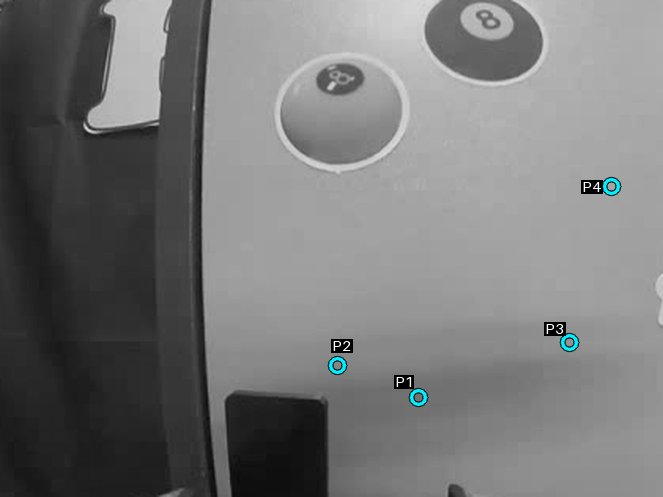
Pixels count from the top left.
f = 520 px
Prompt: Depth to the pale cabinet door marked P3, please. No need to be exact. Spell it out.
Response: Sixteen centimetres

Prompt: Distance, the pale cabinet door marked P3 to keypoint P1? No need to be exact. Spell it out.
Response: Six centimetres

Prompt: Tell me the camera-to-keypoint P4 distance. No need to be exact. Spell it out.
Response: Sixteen centimetres

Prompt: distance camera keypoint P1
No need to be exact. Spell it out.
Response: Sixteen centimetres

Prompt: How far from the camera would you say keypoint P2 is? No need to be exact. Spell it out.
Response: Sixteen centimetres

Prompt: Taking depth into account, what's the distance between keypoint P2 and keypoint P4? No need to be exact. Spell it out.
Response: Twelve centimetres

